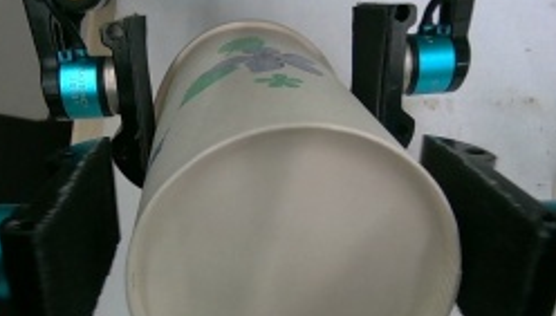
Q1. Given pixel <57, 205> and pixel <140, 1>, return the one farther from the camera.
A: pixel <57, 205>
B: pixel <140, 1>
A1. B

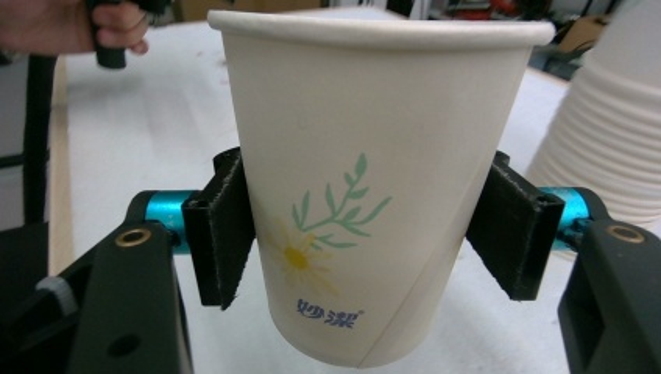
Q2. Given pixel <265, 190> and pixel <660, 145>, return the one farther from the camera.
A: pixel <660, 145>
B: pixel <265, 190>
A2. A

